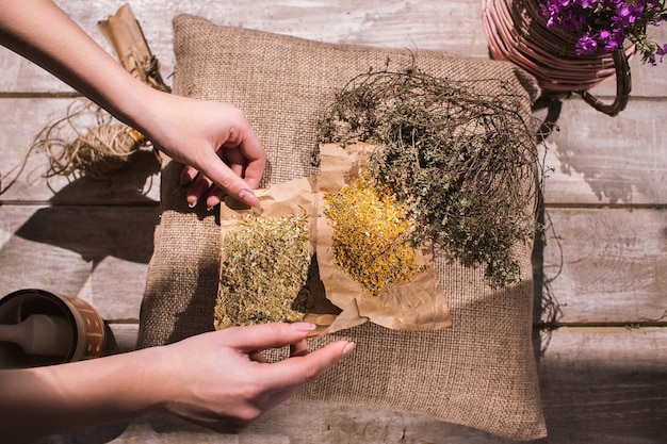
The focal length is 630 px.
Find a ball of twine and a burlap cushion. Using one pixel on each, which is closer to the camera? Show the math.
Ball of twine: pixel (88, 144), depth ≈ 63.7 cm
Burlap cushion: pixel (286, 130), depth ≈ 55.8 cm
Depths: 55.8 < 63.7
Answer: burlap cushion
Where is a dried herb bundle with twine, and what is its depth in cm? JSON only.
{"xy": [446, 161], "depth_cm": 51.9}
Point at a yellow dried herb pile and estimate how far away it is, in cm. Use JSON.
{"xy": [371, 234], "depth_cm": 49.5}
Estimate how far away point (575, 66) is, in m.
0.589
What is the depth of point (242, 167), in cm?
54.7
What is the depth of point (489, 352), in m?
0.535
